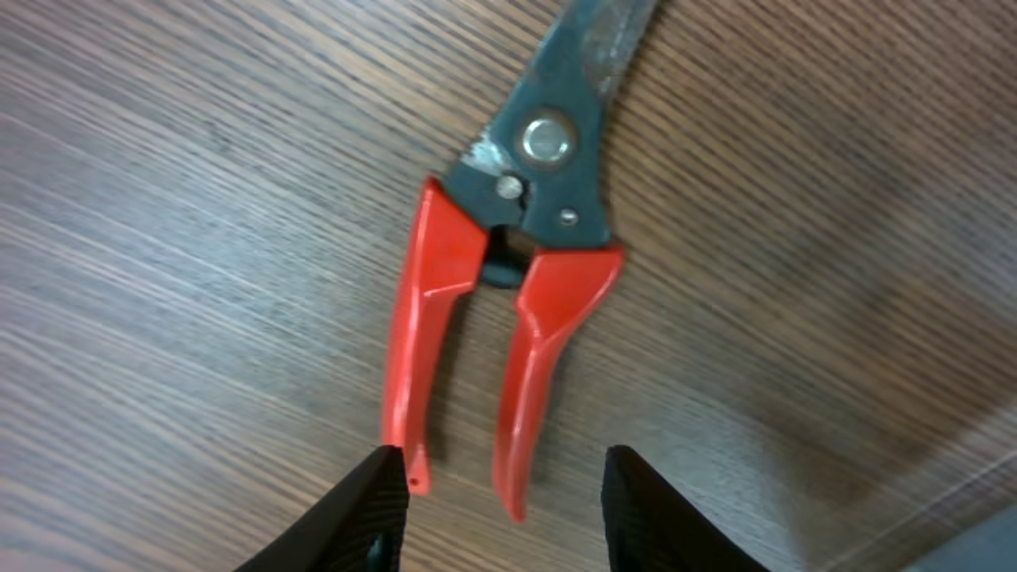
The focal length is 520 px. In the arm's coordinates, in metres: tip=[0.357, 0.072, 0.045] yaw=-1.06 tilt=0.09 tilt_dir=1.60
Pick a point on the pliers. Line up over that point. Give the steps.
Pliers: pixel (517, 185)
Where the gripper would land: (520, 353)
Gap right in the picture ~ -0.002 m
Gap up in the picture ~ 0.044 m
Picture right, in the arm's axes = (cos(yaw), sin(yaw)) = (cos(-1.06), sin(-1.06)) = (0.489, -0.872)
Picture up, in the arm's axes = (-sin(yaw), cos(yaw)) = (0.872, 0.489)
Move = gap right * picture right + gap up * picture up = -0.002 * (0.489, -0.872) + 0.044 * (0.872, 0.489) = (0.037, 0.023) m
Goal = tip + move = (0.357, 0.072) + (0.037, 0.023) = (0.394, 0.095) m
Length of the move = sqrt(0.037**2 + 0.023**2) = 0.044 m
Lined up before moving (within 0.02 m)? 0.044 >= 0.02, so no
